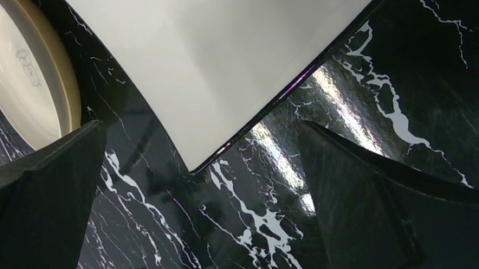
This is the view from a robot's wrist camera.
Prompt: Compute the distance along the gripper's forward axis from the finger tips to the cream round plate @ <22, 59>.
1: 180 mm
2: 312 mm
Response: 1

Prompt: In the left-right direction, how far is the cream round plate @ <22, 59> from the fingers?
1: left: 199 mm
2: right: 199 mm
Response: 1

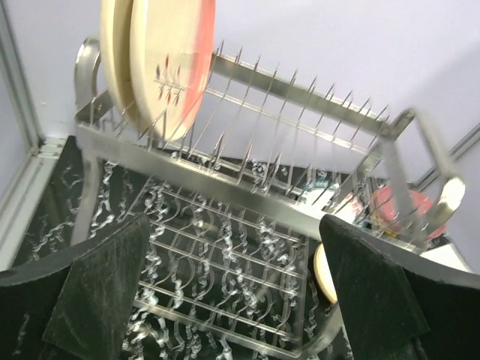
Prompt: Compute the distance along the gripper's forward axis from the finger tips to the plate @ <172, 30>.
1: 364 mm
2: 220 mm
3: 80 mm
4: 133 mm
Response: 2

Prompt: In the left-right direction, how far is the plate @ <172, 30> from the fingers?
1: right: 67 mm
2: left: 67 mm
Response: 2

